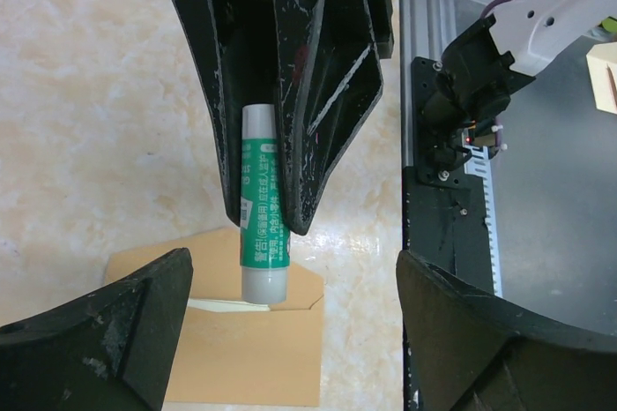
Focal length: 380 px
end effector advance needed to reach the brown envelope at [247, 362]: 4.6 cm
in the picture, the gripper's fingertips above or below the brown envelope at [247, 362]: Above
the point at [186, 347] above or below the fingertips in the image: Below
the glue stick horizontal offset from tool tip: Left 0.9 cm
